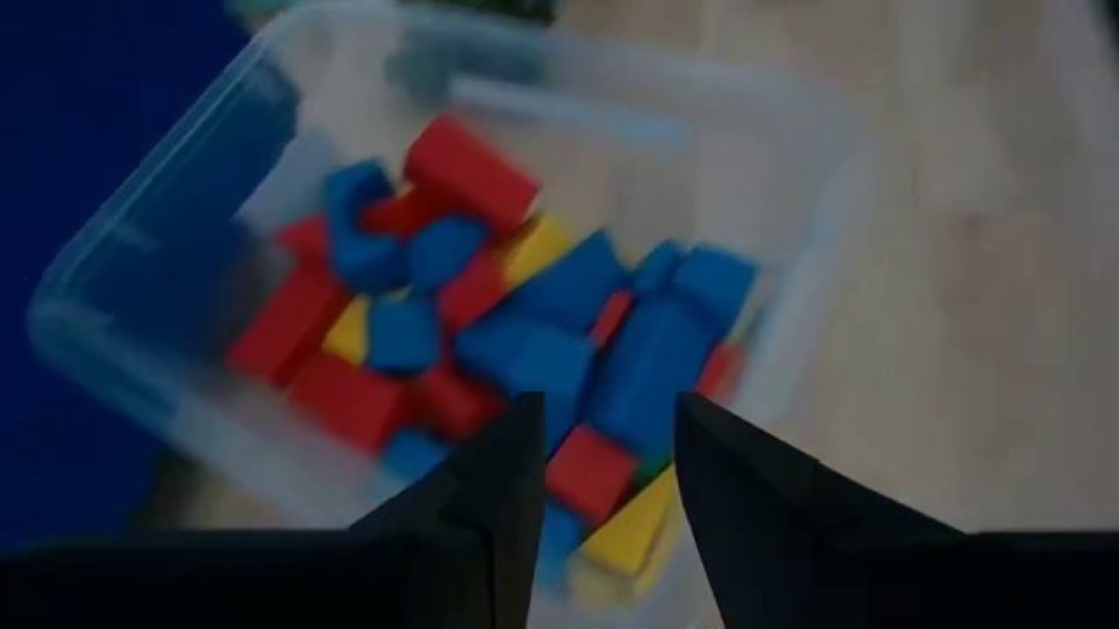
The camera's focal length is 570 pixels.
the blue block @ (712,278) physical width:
32 mm.
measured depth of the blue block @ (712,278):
250 mm.
